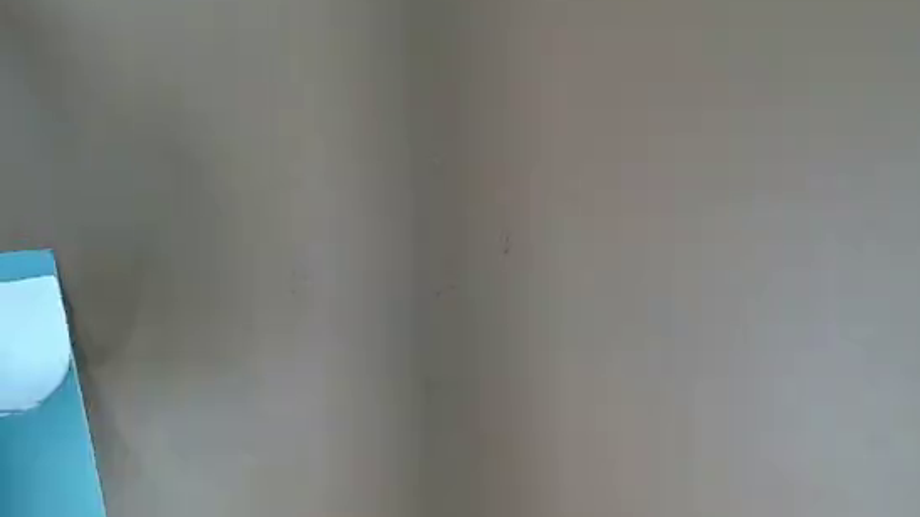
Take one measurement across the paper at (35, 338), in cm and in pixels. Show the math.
Real size ~ 12.3 cm
Edges: (35, 277), (35, 407)
Size in pixels = 407 - 277 = 130 px
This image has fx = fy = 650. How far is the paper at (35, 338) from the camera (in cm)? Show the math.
Distance from the camera = focal length * real size / size in pixels = 650 * 12.3 / 130 = 61.5 cm
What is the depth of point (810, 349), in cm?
60.5
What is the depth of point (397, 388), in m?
0.614
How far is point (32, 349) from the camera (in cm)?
60.4
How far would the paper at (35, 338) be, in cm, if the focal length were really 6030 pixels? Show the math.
Distance from the camera = focal length * real size / size in pixels = 6030 * 12.3 / 130 = 570.5 cm
